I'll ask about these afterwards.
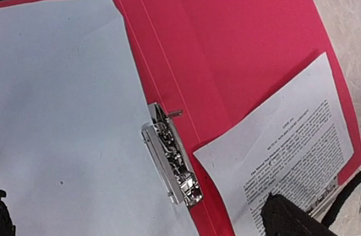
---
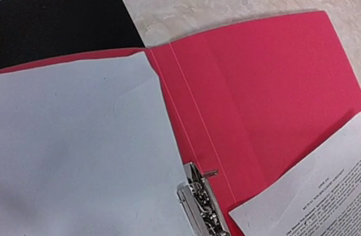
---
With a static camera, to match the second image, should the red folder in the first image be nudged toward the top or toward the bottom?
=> toward the bottom
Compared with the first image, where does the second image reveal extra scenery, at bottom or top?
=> top
